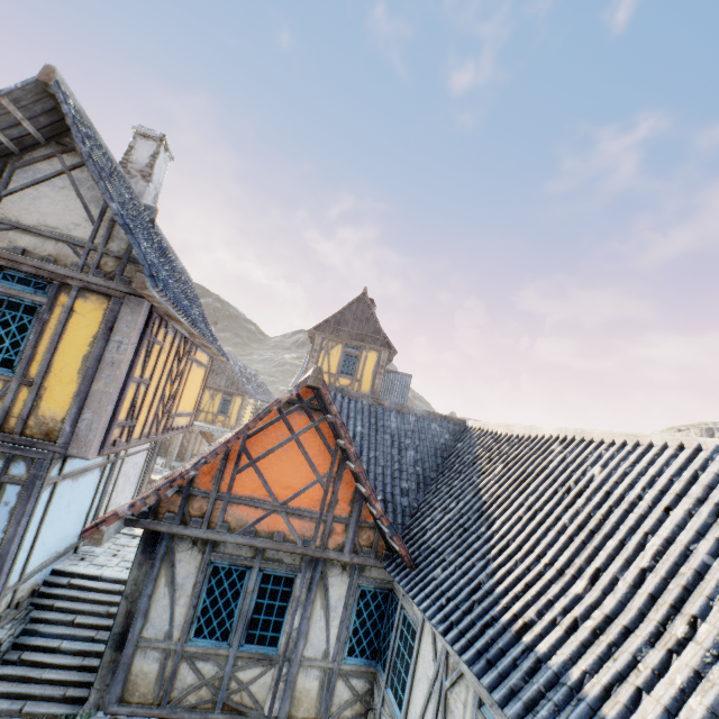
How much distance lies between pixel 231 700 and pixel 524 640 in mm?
5342

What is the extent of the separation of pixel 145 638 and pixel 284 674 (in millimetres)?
2430

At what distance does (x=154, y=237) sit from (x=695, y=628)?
1181cm

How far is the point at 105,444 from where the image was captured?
664 centimetres

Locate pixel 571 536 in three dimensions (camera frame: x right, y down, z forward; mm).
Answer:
(2637, 2203, 4477)

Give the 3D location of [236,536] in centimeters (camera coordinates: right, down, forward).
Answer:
(-201, 289, 588)

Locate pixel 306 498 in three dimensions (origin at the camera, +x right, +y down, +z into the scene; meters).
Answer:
(-0.93, 2.42, 6.26)

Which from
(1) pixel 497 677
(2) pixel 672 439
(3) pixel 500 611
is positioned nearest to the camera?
(1) pixel 497 677

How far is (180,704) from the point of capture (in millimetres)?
5891

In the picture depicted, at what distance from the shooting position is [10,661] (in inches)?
238

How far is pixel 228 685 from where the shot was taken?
20.0ft

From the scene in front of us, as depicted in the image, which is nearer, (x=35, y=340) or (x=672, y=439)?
(x=672, y=439)

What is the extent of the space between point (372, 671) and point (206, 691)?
2.86 m

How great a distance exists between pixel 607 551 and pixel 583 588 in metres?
0.50

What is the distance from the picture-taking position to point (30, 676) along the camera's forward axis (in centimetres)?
594

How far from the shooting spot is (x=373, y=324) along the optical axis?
20.1 meters

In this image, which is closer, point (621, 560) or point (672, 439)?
point (621, 560)

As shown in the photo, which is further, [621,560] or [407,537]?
[407,537]

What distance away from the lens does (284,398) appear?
18.5 feet

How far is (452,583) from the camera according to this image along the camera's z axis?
5008mm

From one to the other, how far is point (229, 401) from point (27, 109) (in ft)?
78.8

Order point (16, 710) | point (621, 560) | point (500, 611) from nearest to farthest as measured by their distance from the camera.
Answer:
point (621, 560) < point (500, 611) < point (16, 710)

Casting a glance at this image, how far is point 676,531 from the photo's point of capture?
3697 millimetres
